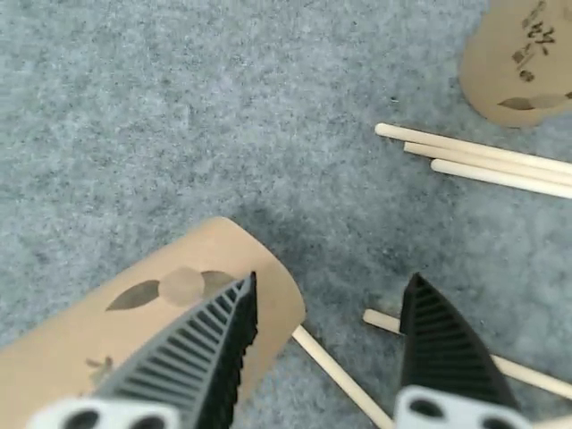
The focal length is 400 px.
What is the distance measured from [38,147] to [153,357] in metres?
0.136

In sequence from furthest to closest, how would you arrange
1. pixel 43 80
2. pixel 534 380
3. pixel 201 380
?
pixel 43 80
pixel 534 380
pixel 201 380

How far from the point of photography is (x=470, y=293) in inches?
6.71

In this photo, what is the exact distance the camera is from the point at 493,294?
6.71 inches

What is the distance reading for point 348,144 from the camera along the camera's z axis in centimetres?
18.2

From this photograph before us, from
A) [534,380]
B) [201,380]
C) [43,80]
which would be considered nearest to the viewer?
[201,380]

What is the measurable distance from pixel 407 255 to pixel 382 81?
0.080 m

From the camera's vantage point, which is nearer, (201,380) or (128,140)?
(201,380)

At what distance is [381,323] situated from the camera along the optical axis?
16.5 cm

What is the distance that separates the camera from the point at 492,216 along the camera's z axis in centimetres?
17.6

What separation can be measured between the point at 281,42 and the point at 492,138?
10.6cm

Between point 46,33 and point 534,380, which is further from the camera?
point 46,33

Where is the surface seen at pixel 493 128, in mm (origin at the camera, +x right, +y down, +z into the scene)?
(95, -38, 184)

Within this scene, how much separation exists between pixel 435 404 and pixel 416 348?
0.060ft

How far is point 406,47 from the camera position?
0.191 m

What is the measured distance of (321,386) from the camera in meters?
0.163

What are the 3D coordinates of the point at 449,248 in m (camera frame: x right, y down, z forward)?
(0.071, 0.015, 0.174)

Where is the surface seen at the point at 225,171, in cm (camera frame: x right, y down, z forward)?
(-2.6, -1.9, 17.9)

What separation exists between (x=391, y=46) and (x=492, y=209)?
3.48 inches

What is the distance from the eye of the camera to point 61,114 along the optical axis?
0.601ft

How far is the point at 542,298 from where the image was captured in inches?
6.70

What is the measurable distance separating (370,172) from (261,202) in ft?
0.165

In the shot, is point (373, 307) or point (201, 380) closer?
point (201, 380)
